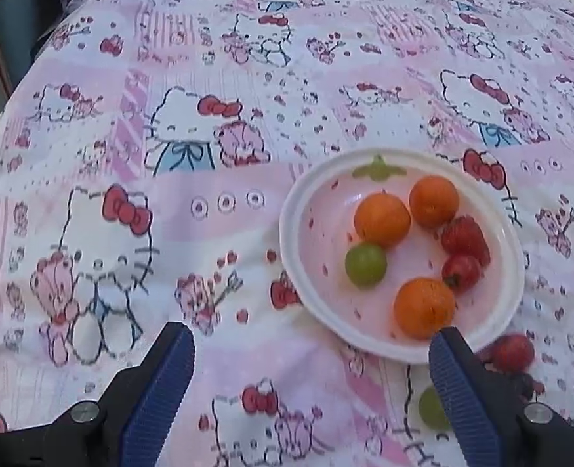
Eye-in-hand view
Determine whether the point at (352, 152) is positioned farther from the camera than the point at (481, 120).
No

Work out which of the point at (362, 74) and the point at (340, 226) is closer to the camera.
The point at (340, 226)

Estimate how far from the lens the point at (266, 201) is.
Roughly 322mm

between the point at (363, 156) and the point at (338, 282) which is further from camera
The point at (363, 156)

What is the direct line distance between the point at (352, 152) and the point at (481, 120)?
Roughly 175mm

need distance the point at (362, 74) to the point at (363, 156)
Roughly 155mm

Please give distance of the point at (338, 282) from the point at (266, 201).
Roughly 86mm

